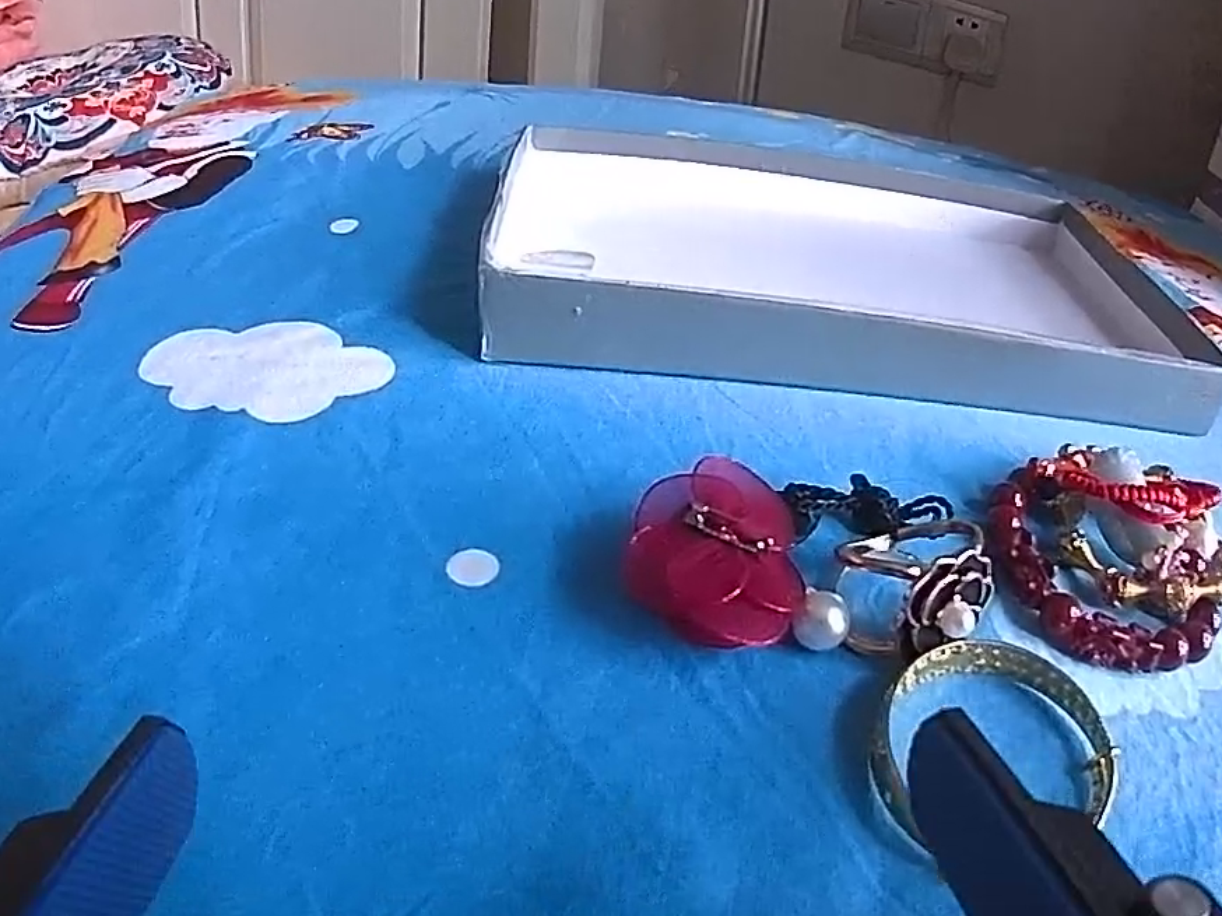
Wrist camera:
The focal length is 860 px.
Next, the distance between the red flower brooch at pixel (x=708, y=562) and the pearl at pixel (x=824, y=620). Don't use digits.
three centimetres
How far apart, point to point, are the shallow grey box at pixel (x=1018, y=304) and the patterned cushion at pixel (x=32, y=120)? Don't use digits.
seventy-six centimetres
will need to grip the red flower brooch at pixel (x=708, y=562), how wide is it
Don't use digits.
four centimetres
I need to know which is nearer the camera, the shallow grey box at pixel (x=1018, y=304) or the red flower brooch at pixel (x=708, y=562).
the red flower brooch
